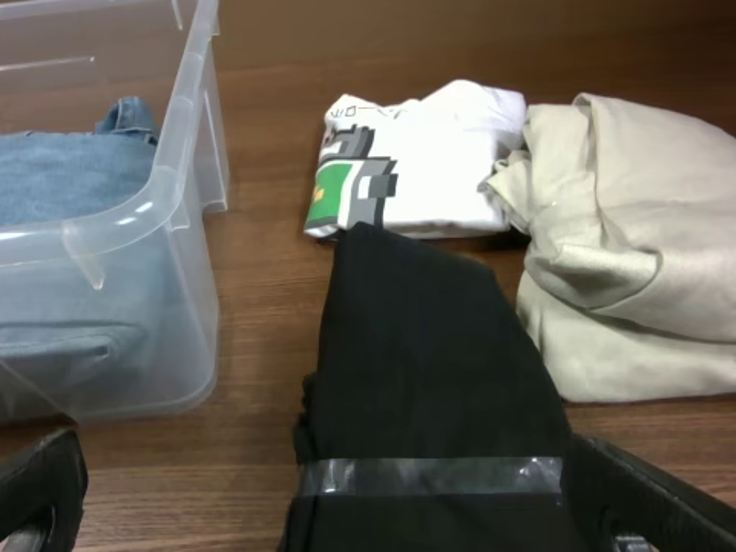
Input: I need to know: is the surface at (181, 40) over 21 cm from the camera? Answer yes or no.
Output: yes
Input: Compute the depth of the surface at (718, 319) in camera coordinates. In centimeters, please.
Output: about 24 cm
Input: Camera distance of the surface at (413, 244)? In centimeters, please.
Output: about 29 cm
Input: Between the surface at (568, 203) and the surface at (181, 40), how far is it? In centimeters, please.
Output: about 29 cm
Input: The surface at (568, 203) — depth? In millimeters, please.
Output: about 291 mm
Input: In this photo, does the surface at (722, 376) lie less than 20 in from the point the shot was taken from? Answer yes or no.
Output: yes
